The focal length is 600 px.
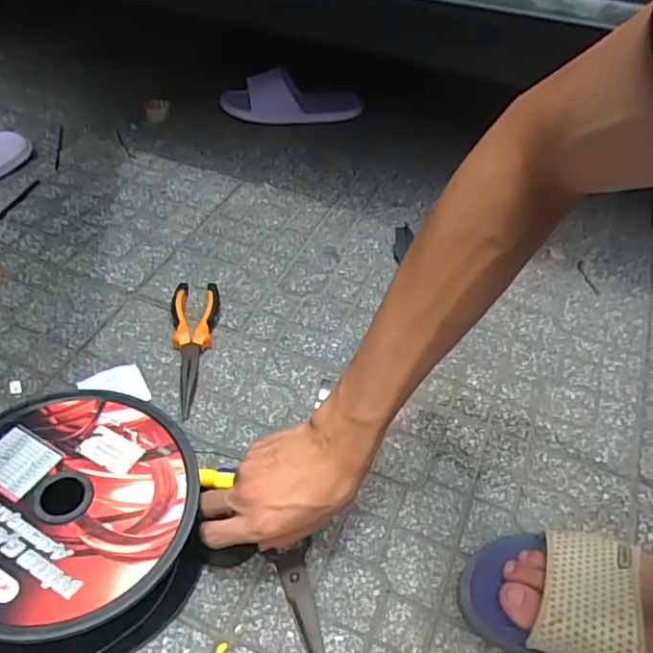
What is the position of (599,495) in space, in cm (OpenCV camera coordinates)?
(27.0, 16.9, 59.1)

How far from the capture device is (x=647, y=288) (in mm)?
824

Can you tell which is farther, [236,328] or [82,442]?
[236,328]

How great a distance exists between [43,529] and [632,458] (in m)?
0.57

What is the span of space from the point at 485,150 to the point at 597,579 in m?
0.35

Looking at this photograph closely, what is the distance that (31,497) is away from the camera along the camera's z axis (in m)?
0.45

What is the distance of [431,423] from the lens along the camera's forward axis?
0.64m

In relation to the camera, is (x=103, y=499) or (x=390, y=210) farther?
(x=390, y=210)

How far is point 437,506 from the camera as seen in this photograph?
56.9cm

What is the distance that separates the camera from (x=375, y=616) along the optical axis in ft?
1.62

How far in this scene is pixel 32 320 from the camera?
693 millimetres

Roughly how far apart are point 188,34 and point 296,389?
58.6 cm

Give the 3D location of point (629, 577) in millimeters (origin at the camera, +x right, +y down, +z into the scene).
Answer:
(242, 202, 476)

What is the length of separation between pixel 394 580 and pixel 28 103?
1.00 meters

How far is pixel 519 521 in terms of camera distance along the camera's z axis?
56.4 centimetres

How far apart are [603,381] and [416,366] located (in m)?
0.39

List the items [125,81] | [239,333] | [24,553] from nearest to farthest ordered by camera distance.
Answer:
[24,553]
[239,333]
[125,81]

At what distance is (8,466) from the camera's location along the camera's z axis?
1.512 feet

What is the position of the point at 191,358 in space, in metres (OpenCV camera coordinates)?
(-0.150, 0.037, 0.656)

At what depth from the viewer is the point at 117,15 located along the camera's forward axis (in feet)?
2.88

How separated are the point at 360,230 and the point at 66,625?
24.59 inches

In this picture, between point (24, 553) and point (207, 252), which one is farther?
point (207, 252)

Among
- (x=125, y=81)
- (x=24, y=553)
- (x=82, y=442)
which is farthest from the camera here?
(x=125, y=81)
